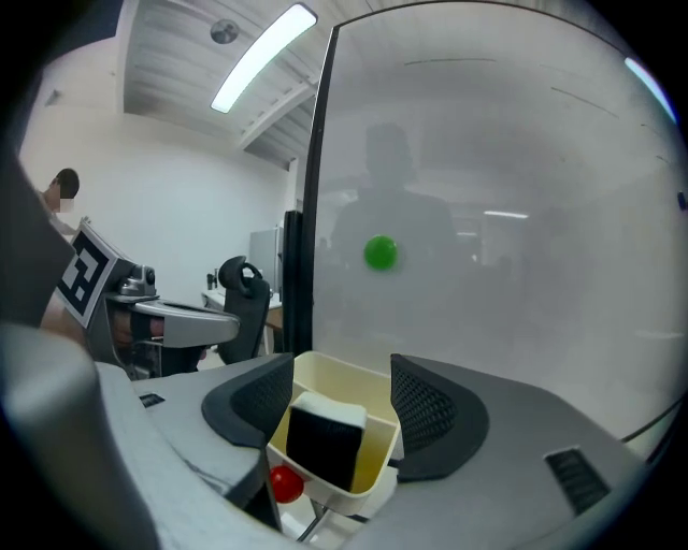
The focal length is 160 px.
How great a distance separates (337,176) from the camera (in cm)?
16.6

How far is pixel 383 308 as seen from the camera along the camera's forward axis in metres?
0.147

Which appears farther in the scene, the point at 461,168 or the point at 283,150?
the point at 283,150

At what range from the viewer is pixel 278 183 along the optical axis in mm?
2385

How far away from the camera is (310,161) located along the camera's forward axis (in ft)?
0.597

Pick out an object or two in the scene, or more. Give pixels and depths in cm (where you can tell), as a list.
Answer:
- cream whiteboard box (370, 392): 14.9 cm
- red ball (283, 485)
- eraser (326, 438)

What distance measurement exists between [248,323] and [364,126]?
72.8cm

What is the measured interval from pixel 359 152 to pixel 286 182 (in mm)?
2934

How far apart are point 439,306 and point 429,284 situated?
21 millimetres

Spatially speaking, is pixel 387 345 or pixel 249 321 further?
pixel 249 321

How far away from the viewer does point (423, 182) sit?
12.6 cm

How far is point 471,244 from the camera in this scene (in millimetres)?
111

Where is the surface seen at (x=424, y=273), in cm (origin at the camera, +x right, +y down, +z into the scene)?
(6.7, 0.0, 12.9)

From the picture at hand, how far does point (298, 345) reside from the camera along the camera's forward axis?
0.193m

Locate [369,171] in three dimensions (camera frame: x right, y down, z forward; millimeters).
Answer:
(24, -103, 148)

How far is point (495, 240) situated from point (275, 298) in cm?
155.7

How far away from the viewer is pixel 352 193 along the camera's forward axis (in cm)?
15.8

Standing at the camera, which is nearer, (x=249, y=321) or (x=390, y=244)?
(x=390, y=244)
